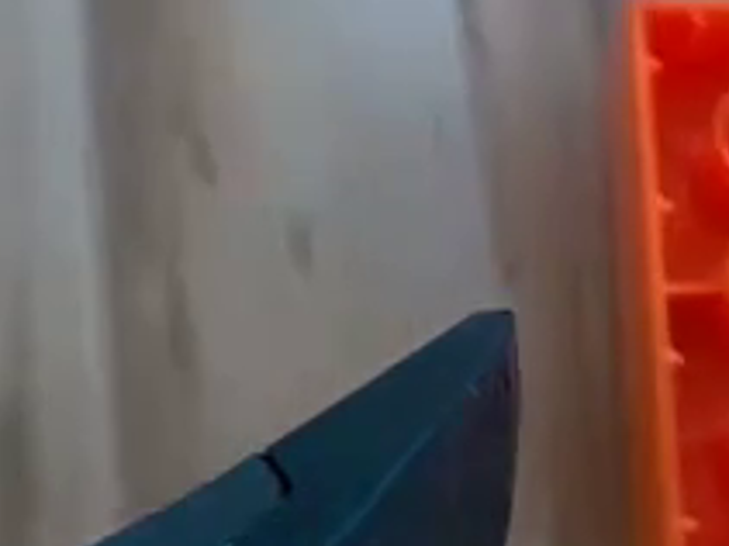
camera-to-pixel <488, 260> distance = 13 cm
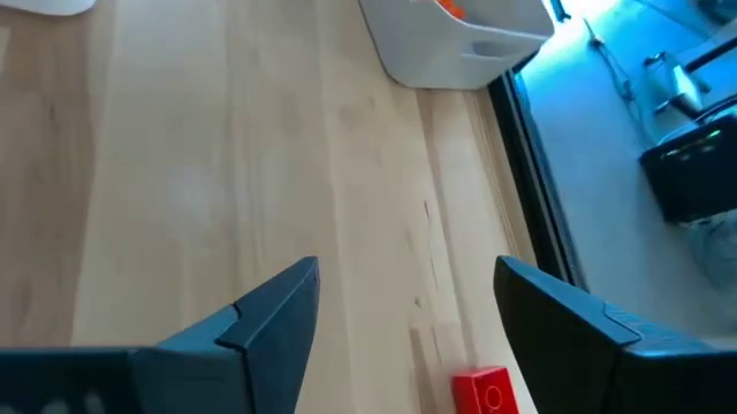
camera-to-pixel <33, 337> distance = 16 cm
